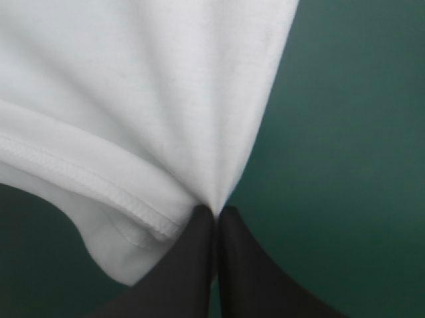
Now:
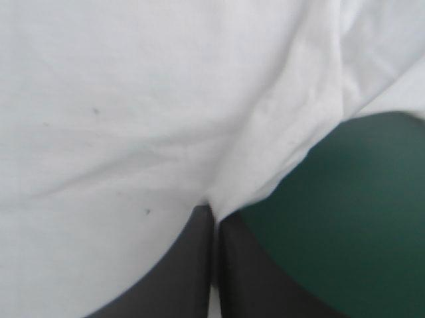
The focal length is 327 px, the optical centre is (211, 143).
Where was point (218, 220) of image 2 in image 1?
on the gripper
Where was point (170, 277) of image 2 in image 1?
on the gripper
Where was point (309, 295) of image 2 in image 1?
on the gripper
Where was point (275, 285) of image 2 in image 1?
on the gripper
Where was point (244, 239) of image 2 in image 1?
on the gripper
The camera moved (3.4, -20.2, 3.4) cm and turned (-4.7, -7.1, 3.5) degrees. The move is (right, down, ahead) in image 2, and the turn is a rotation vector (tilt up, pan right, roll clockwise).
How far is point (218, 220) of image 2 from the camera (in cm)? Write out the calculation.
Same point in image 1: it moves with the camera, so can't triangulate
Depth by eye: about 10.6 cm
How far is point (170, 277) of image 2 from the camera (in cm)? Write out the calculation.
Same point in image 1: it moves with the camera, so can't triangulate
Depth by eye: about 7.4 cm
